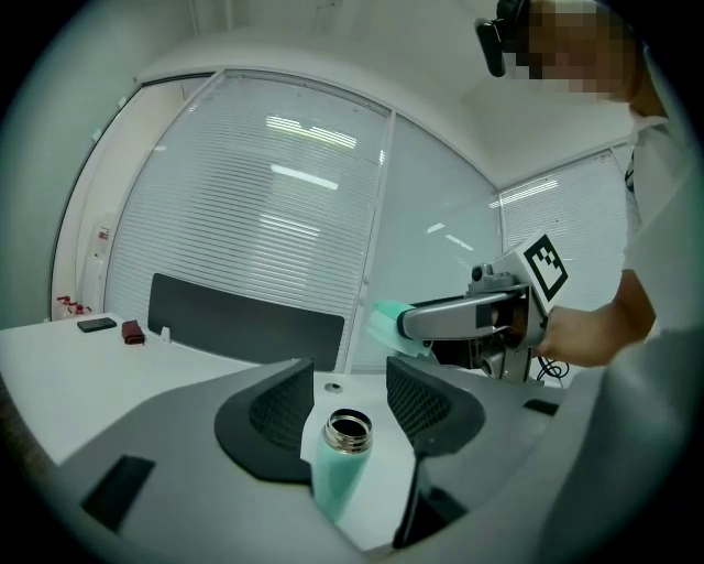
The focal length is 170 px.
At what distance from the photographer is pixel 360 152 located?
0.773 metres

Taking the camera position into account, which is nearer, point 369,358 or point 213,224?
point 213,224

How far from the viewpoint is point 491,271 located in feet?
0.523

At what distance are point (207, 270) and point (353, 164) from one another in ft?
2.736

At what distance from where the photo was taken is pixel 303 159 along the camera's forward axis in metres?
0.674

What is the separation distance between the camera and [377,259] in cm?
77.8

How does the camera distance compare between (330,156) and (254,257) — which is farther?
(330,156)

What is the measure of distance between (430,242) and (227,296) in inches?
40.21

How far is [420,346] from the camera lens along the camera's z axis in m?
0.136

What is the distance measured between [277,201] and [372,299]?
0.605 metres

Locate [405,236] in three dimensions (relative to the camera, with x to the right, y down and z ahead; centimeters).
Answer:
(28.0, -22.5, 83.4)

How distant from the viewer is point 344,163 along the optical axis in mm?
742

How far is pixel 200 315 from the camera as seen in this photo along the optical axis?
1.631 feet

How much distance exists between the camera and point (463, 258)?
98.5 cm

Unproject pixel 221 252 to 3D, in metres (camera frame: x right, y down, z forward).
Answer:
(-0.518, -0.105, 0.558)

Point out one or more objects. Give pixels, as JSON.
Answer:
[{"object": "bottle", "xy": [342, 468]}]

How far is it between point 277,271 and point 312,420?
1.728ft
